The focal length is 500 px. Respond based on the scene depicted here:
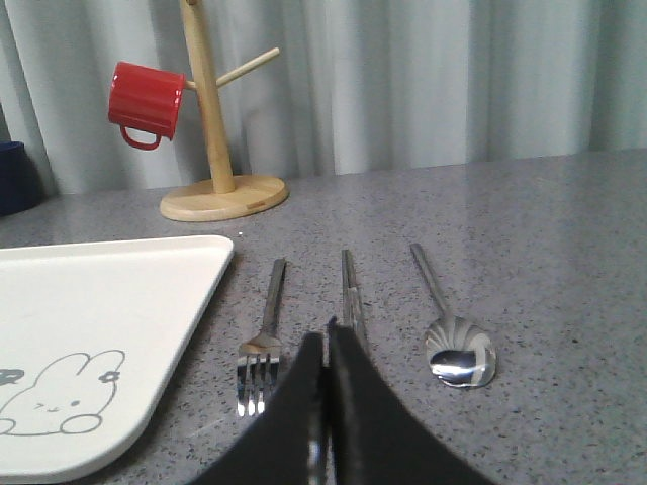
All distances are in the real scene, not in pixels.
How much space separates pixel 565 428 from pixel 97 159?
65.4 cm

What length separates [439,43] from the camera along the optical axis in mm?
606

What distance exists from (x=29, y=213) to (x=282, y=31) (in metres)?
0.381

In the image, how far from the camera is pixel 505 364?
269 mm

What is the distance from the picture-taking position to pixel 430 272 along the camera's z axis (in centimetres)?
37.5

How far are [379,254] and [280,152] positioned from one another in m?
0.294

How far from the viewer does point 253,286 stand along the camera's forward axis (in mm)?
380

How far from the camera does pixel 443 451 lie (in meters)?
0.068

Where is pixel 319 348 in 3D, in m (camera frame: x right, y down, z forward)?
(0.000, 0.024, 0.103)

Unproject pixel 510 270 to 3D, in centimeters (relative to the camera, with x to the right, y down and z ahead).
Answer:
(13.9, 2.9, 36.7)

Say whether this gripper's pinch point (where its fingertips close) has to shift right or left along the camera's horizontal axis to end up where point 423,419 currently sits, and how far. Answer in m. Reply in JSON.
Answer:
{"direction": "right", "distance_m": 0.046}

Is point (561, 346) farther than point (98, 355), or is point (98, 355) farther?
point (98, 355)

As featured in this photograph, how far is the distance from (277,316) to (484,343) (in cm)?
13.4

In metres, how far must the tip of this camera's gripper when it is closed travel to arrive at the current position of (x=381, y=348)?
0.182

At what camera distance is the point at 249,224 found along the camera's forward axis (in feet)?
1.680

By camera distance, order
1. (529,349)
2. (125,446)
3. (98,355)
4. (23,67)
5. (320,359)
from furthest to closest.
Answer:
(23,67) > (98,355) > (529,349) > (125,446) > (320,359)

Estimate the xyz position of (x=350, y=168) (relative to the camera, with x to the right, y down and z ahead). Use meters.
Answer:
(0.040, -0.084, 0.663)

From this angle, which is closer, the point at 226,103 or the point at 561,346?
the point at 561,346

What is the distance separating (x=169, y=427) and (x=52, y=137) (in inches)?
21.66

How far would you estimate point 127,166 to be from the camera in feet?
2.280

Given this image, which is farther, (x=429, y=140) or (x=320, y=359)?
(x=429, y=140)

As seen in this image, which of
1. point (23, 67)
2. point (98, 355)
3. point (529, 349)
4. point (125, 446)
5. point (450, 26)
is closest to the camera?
point (125, 446)

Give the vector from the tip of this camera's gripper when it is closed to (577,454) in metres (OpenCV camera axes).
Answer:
(0.105, 0.062, 0.094)

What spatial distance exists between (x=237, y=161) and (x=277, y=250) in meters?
0.268

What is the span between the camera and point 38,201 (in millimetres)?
656

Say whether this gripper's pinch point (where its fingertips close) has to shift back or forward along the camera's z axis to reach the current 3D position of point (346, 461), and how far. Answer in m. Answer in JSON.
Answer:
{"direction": "back", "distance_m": 0.047}

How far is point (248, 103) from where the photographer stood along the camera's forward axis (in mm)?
639
